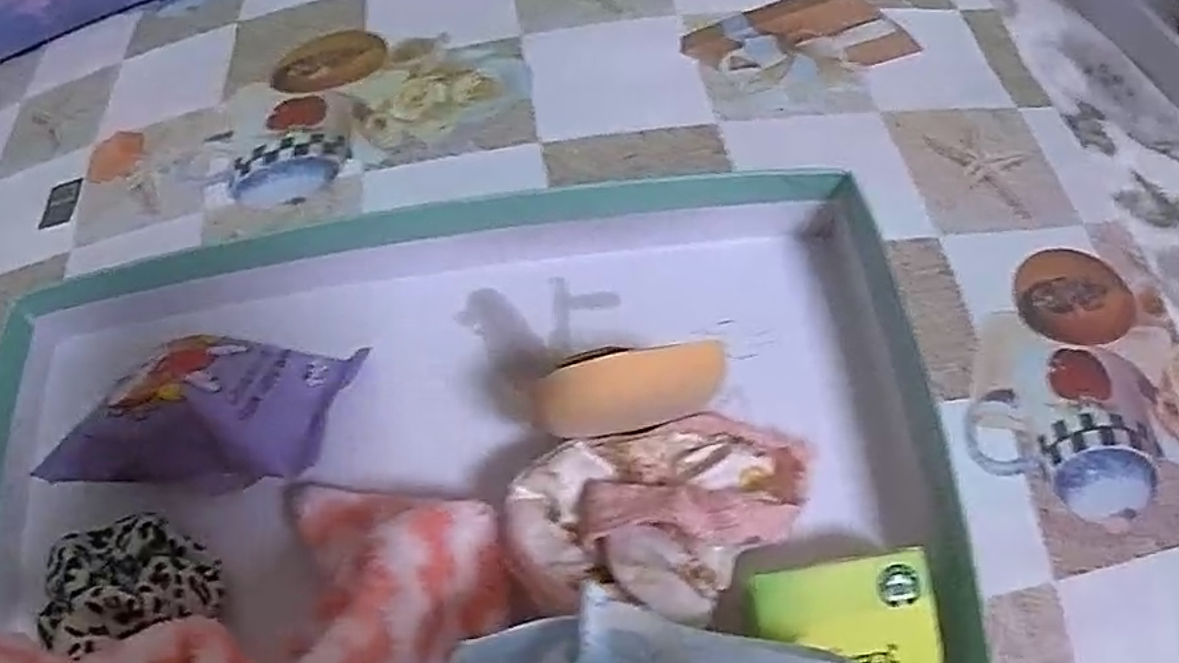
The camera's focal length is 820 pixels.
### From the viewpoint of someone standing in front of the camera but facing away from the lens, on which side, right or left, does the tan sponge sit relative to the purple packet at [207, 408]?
right

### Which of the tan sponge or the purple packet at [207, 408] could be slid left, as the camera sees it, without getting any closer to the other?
the purple packet

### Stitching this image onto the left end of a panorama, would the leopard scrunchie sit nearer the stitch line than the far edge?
no

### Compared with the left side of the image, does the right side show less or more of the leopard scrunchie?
less

